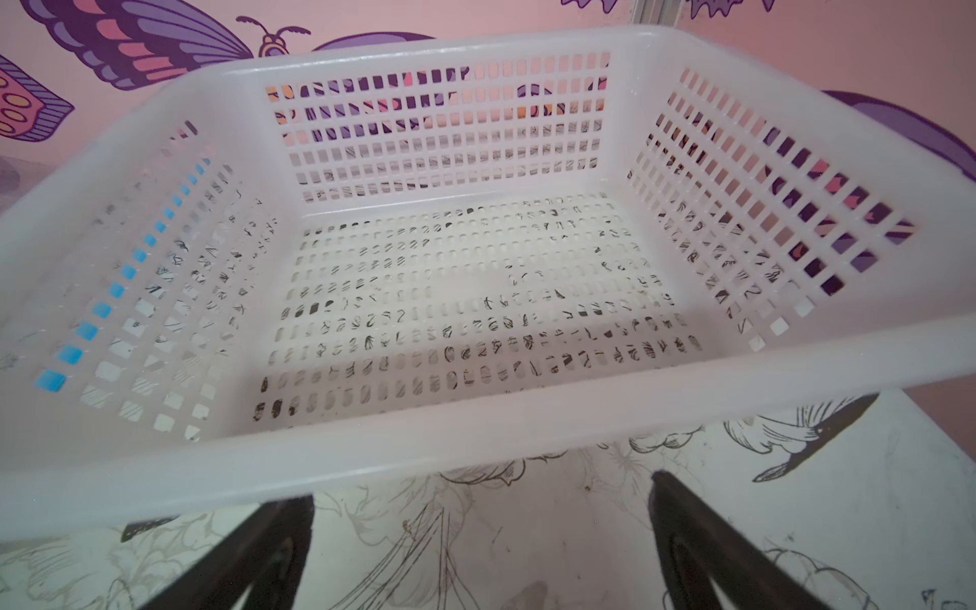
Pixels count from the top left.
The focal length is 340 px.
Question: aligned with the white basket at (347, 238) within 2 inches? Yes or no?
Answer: no

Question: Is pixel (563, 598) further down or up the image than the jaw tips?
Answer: Pixel (563, 598) is further down in the image.

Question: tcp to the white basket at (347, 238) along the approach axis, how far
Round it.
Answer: 8 inches ahead.

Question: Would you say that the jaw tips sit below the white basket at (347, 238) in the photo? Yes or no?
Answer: Yes.

